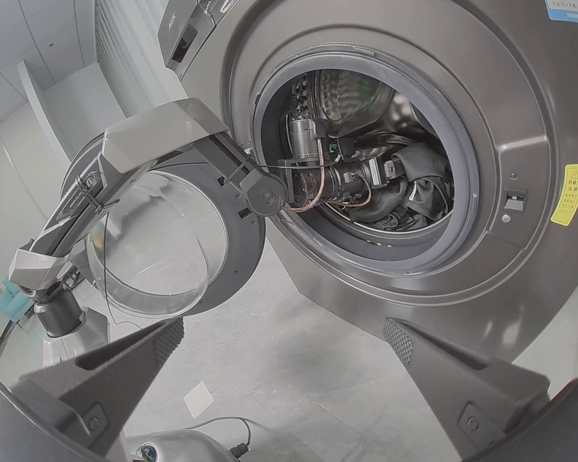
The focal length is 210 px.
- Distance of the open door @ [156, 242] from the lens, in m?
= 0.393
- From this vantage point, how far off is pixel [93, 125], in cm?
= 236.3
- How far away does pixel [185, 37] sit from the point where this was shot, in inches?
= 9.1
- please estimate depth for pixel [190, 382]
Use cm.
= 59.5
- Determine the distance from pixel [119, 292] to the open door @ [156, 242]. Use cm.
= 16.7
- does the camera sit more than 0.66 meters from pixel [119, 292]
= No.
